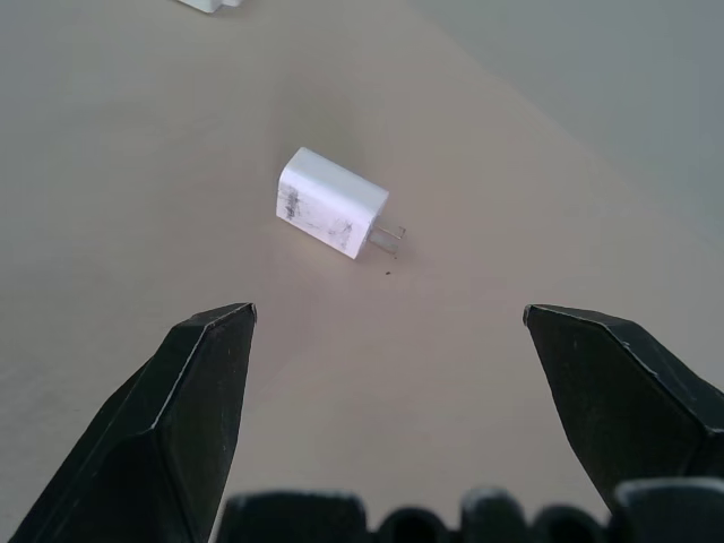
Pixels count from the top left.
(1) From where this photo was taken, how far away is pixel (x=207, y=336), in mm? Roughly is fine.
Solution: Approximately 74 mm
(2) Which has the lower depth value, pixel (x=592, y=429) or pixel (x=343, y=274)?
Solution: Pixel (x=592, y=429)
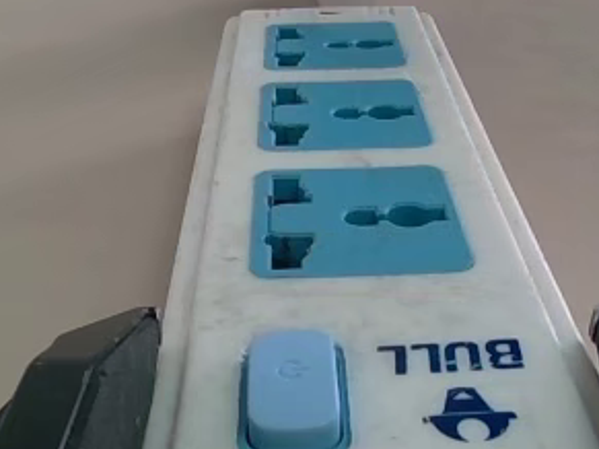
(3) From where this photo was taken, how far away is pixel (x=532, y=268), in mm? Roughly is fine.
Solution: Approximately 123 mm
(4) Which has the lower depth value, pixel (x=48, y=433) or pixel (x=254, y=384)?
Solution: Pixel (x=48, y=433)
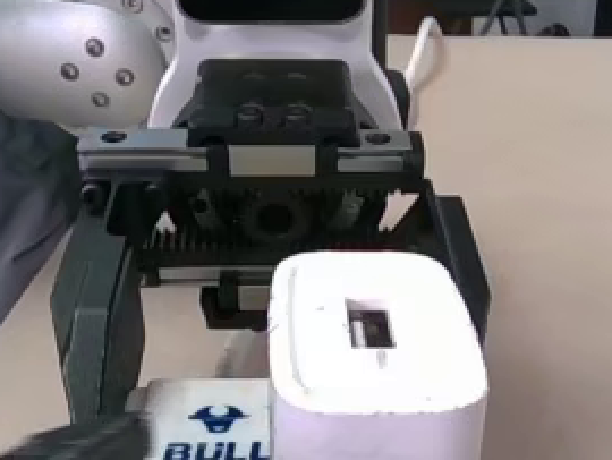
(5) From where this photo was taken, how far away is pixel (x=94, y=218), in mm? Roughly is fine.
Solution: Approximately 198 mm
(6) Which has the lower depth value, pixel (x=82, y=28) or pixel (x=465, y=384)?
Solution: Pixel (x=465, y=384)
